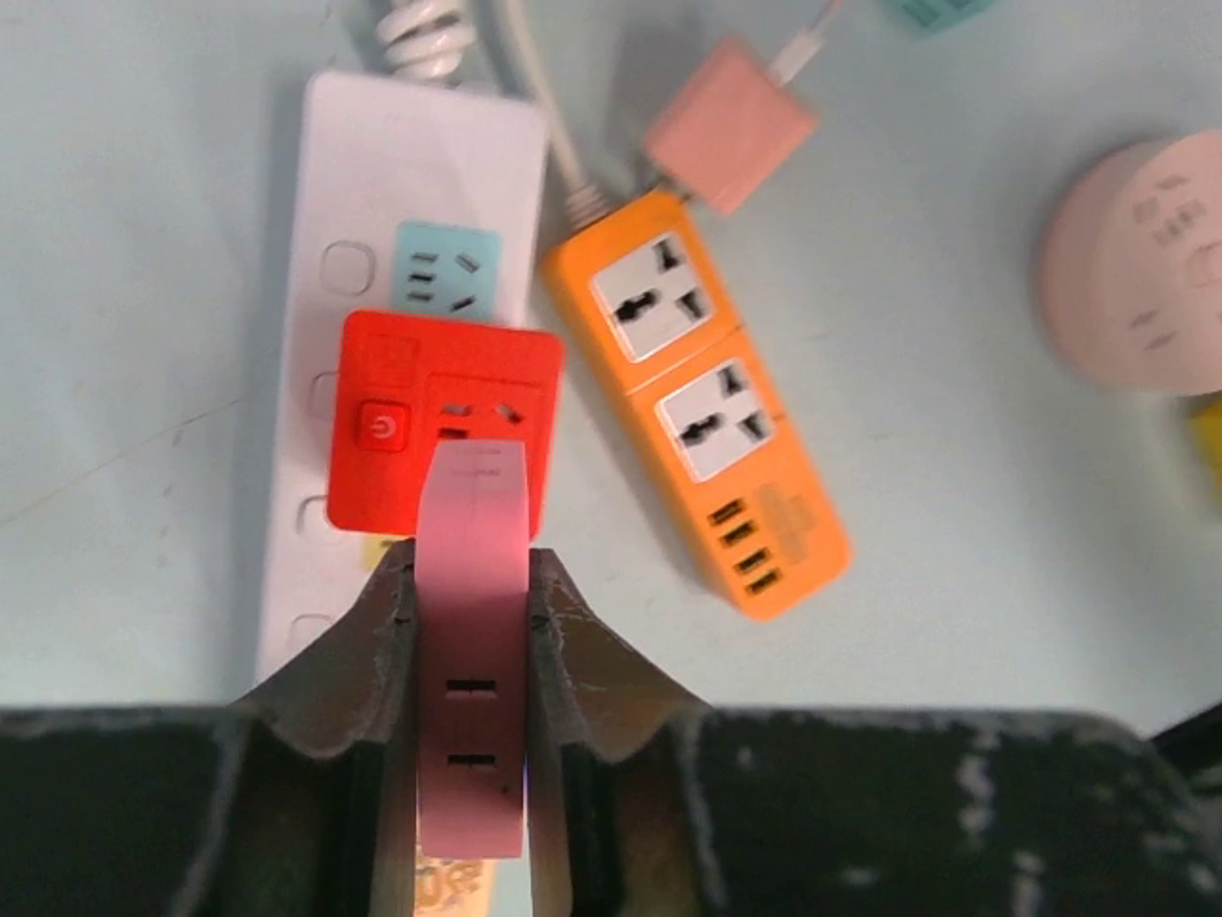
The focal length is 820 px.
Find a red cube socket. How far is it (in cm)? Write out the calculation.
Location: (442, 381)
Edge pixels: (334, 417), (551, 439)
Size in pixels = √((551 − 334)² + (439 − 417)²) = 218 px
Actual size ≈ 5.8 cm
Depth = focal length × actual size / size in pixels = 820 × 5.8 / 218 = 21.8 cm
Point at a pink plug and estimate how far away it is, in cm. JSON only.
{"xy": [470, 572], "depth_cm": 11.7}
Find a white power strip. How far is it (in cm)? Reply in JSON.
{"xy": [421, 153], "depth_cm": 26.2}
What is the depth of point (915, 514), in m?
0.345
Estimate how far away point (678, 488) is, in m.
0.294
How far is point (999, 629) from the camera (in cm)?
36.2
